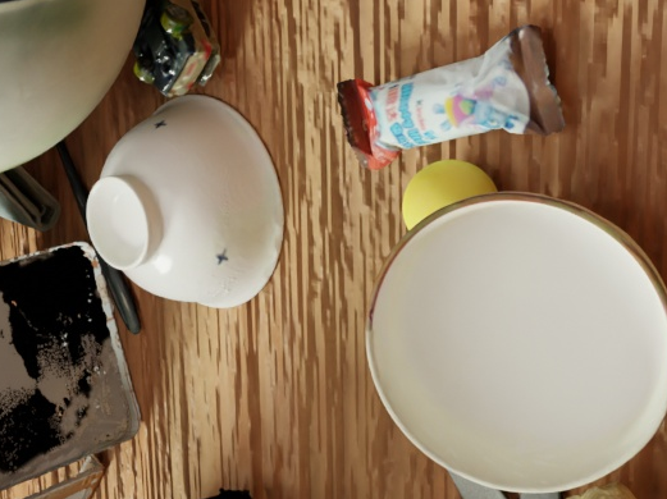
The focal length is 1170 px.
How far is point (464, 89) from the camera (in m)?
0.48
